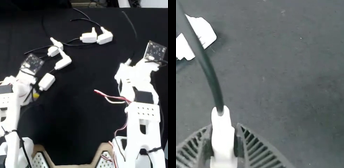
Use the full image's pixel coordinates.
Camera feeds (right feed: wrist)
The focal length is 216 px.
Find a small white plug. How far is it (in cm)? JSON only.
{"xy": [222, 144], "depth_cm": 12.3}
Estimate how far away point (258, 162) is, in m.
0.10
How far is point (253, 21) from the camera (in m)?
0.27
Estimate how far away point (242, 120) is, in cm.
23.2
